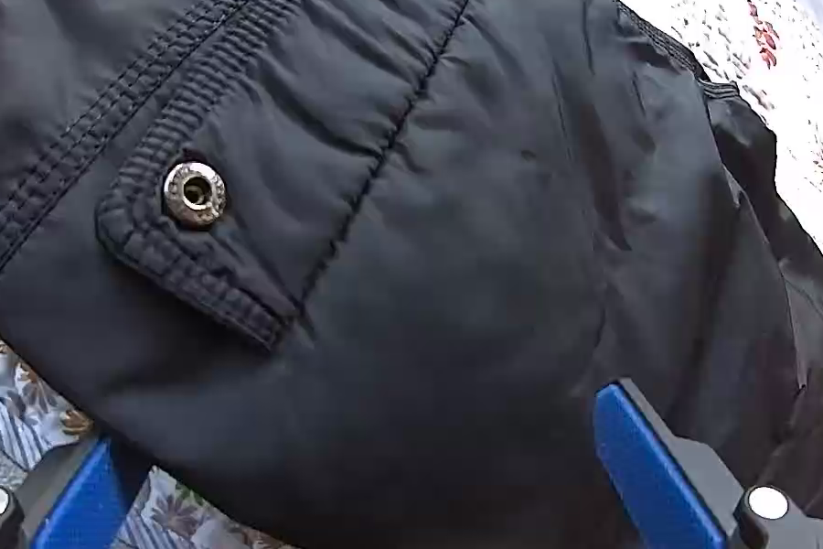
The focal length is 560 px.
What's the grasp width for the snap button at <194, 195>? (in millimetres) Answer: 12
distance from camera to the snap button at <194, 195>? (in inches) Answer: 3.9
